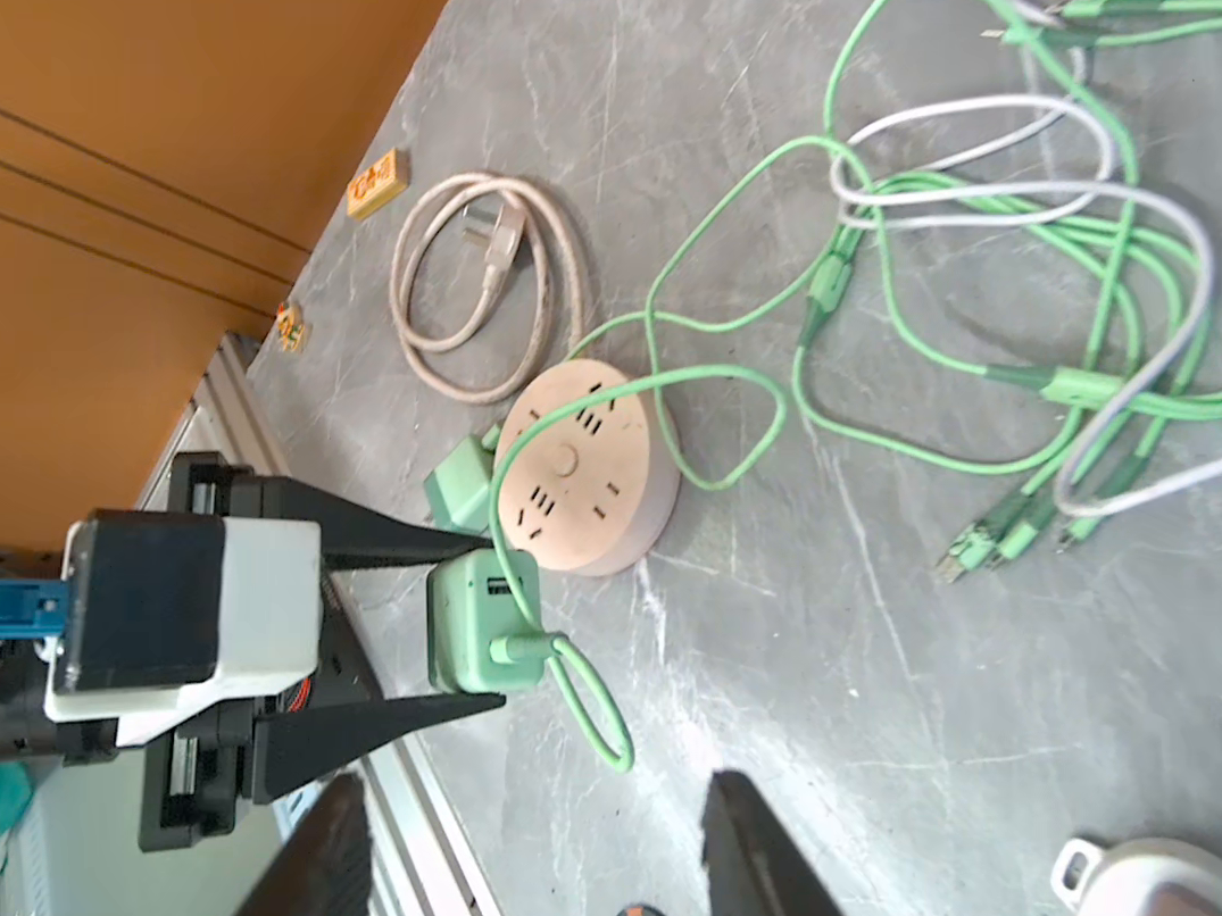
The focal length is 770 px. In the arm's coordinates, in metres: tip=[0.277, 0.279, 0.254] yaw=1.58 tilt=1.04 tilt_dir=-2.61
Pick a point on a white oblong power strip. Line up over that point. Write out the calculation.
White oblong power strip: pixel (587, 491)
Going straight down, the gripper lands at: (993, 749)
Offset right in the picture ≈ -0.151 m
Offset up in the picture ≈ 0.102 m
Picture right, in the arm's axes = (cos(yaw), sin(yaw)) = (cos(1.58), sin(1.58)) = (-0.009, 1.000)
Picture up, in the arm's axes = (-sin(yaw), cos(yaw)) = (-1.000, -0.009)
Move = offset right × picture right + offset up × picture up = -0.151 × (-0.009, 1.000) + 0.102 × (-1.000, -0.009) = (-0.101, -0.152) m
Target = tip + move = (0.277, 0.279) + (-0.101, -0.152) = (0.176, 0.127) m
Length of the move = √((-0.101)² + (-0.152)²) = 0.182 m
Lined up to begin with (within 0.02 m)? 0.182 ≥ 0.02, so no
